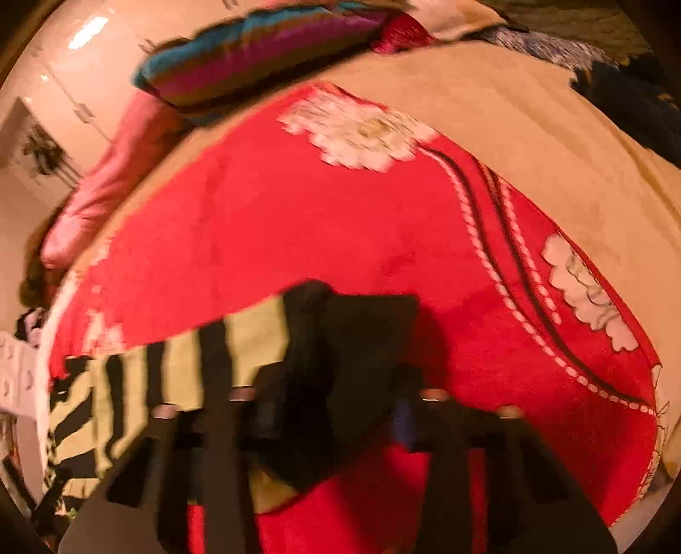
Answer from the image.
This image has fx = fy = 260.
I'm wondering how far the spot at x=559, y=245 is from the spot at x=211, y=98. In m, please. Format: JSON Answer: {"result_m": 0.643}
How far away from the viewer does the spot at x=519, y=102 sit, in m? Format: JSON Answer: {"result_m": 0.194}
Can you estimate how far the spot at x=124, y=184 is from the spot at x=554, y=356, in m? Format: JSON Answer: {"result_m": 0.875}
Say the depth of the spot at x=414, y=194. In m, please. Format: JSON Answer: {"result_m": 0.170}
The spot at x=554, y=356 is how far from the camera, in m? Format: JSON Answer: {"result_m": 0.093}
